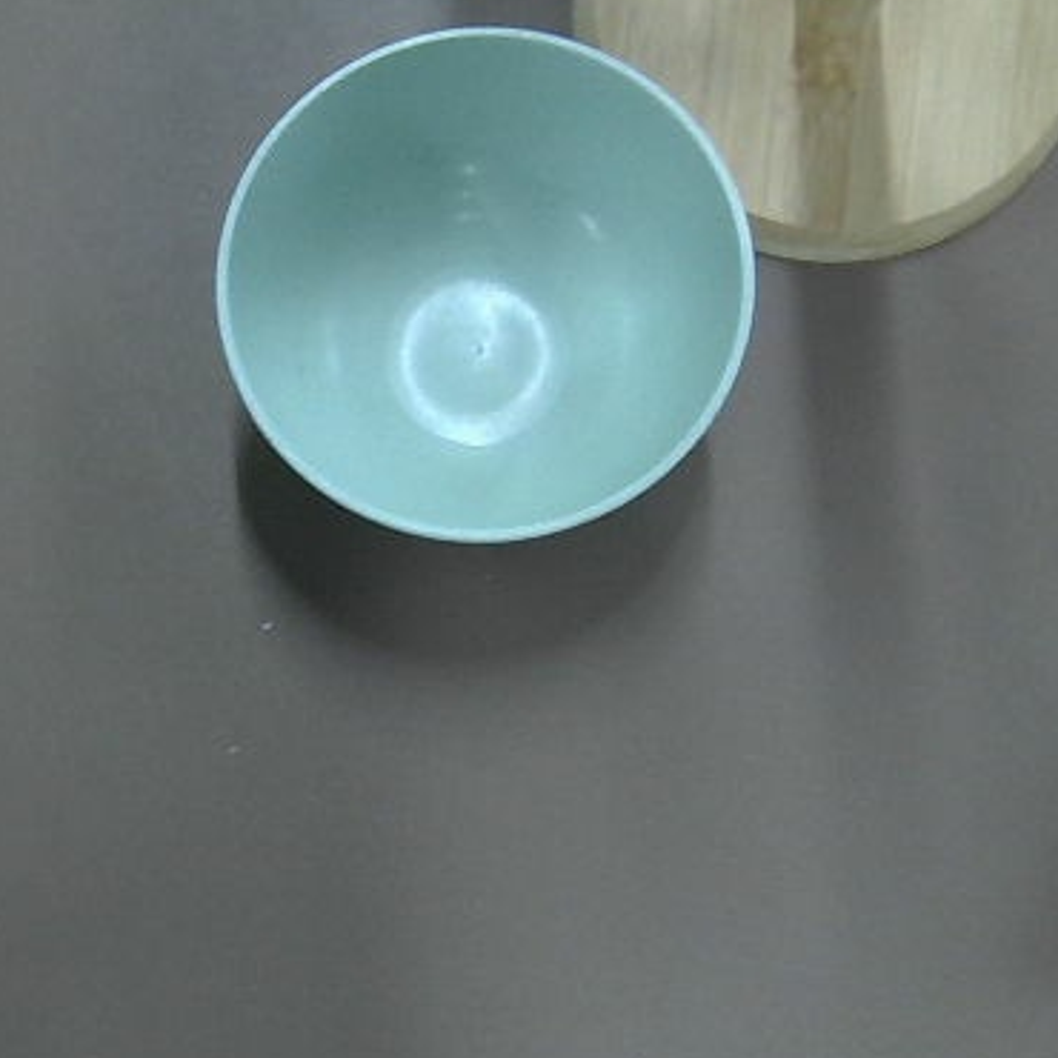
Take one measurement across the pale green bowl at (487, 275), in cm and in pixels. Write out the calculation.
Physical span ~ 13.4 cm
Edges: (218, 284), (753, 284)
Apparent span = 753 - 218 = 535 px
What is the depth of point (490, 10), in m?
0.402
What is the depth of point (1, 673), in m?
0.380
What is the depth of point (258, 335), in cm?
34.4
